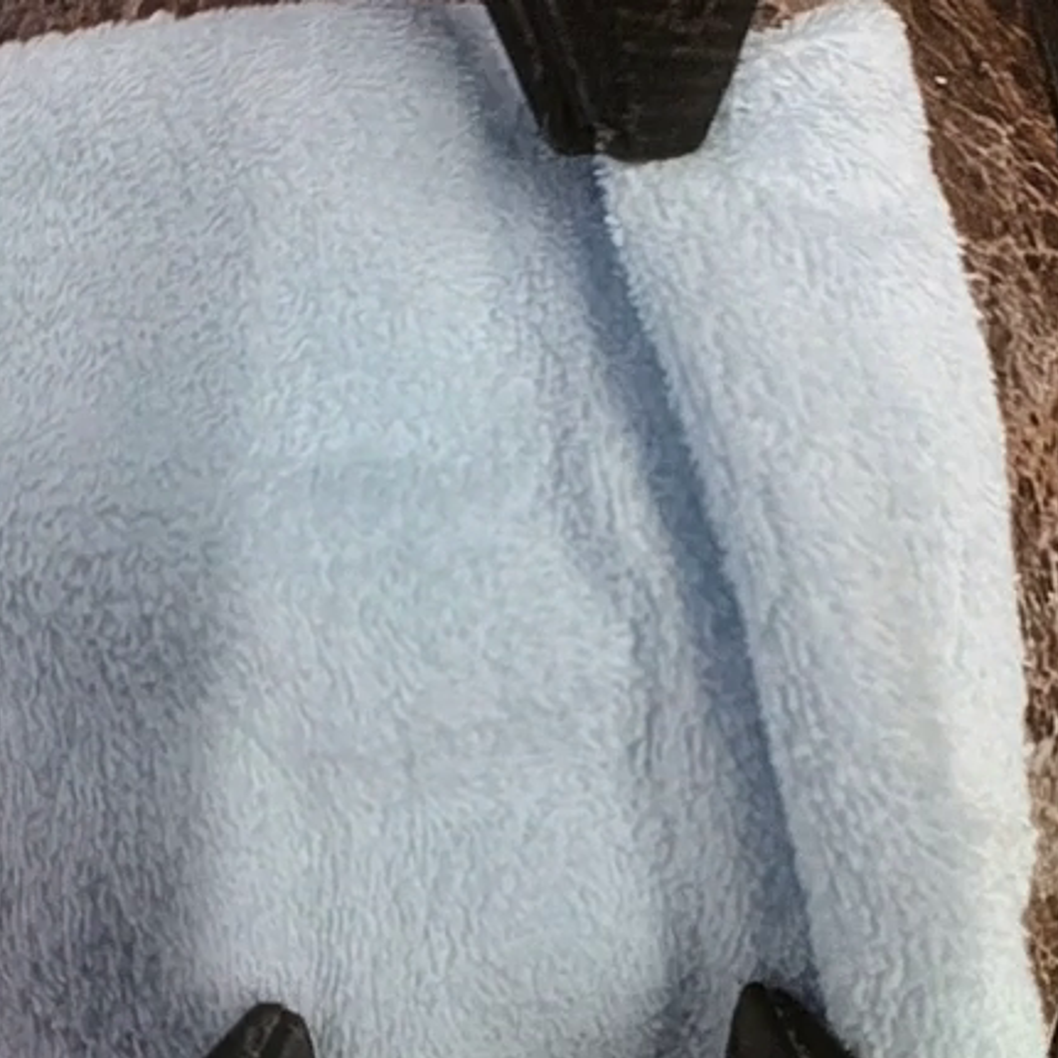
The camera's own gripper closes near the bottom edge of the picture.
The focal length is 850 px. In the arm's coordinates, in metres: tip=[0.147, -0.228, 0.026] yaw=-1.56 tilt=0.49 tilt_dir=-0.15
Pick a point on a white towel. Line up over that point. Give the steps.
White towel: pixel (357, 559)
Spot straight below the gripper: (522, 1037)
Error right in the picture ~ -0.018 m
Error up in the picture ~ 0.058 m
Picture right, in the arm's axes = (cos(yaw), sin(yaw)) = (cos(-1.56), sin(-1.56)) = (0.011, -1.000)
Picture up, in the arm's axes = (-sin(yaw), cos(yaw)) = (1.000, 0.011)
Move = error right * picture right + error up * picture up = -0.018 * (0.011, -1.000) + 0.058 * (1.000, 0.011) = (0.058, 0.019) m
New position = tip + move = (0.147, -0.228) + (0.058, 0.019) = (0.205, -0.209) m
Length of the move = sqrt(0.058**2 + 0.019**2) = 0.061 m
Lined up before the move (within 0.02 m)? 0.061 >= 0.02, so no
